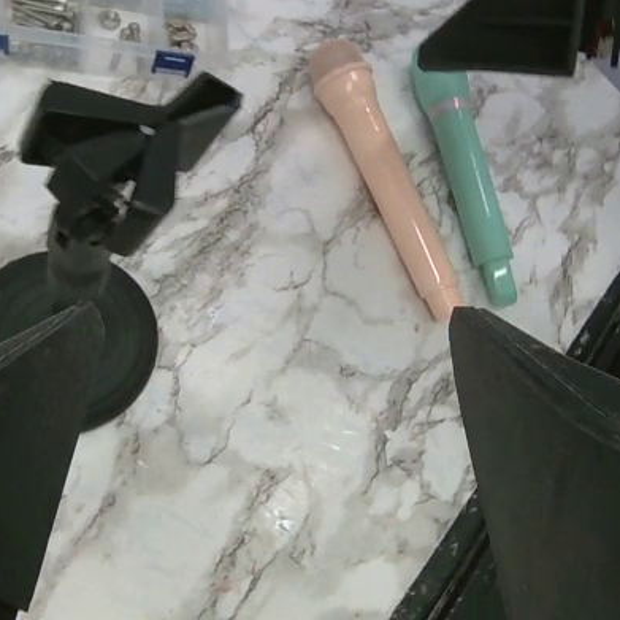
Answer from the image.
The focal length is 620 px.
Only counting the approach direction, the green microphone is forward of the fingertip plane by 0.36 meters.
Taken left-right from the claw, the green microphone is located 0.12 meters right.
